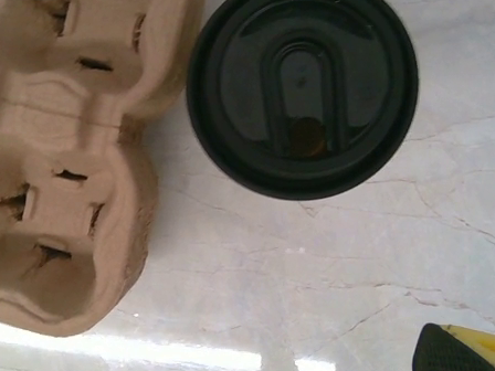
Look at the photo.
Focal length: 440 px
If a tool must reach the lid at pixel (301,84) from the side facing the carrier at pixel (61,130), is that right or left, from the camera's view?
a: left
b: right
a
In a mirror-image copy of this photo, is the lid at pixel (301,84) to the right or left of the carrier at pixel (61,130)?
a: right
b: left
b
